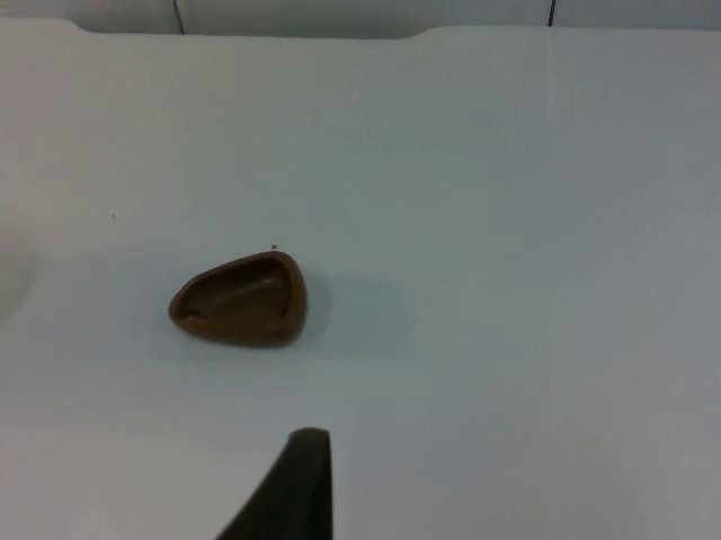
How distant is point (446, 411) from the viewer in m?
0.428

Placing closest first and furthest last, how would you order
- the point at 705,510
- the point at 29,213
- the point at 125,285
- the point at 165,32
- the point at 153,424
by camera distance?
the point at 705,510 → the point at 153,424 → the point at 125,285 → the point at 29,213 → the point at 165,32

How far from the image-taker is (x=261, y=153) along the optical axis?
60.7cm

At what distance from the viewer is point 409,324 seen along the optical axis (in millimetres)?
474

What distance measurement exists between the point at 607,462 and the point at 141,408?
28.8cm

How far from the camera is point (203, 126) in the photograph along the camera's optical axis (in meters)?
0.638

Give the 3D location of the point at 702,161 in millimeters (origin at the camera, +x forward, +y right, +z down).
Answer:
(564, 279, -105)

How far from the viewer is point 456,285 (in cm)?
49.5

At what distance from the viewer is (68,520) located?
0.399m

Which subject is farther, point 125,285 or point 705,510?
point 125,285

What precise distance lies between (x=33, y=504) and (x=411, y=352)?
0.247 meters

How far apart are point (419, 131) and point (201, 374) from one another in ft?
0.980

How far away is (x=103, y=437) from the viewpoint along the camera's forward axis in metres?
0.433

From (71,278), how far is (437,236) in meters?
0.280

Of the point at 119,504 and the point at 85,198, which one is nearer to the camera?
the point at 119,504

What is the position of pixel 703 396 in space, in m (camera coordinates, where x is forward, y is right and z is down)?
(0.423, 0.210, 0.065)

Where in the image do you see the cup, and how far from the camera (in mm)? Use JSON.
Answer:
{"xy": [241, 298], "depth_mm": 495}

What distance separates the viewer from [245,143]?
61.8 centimetres
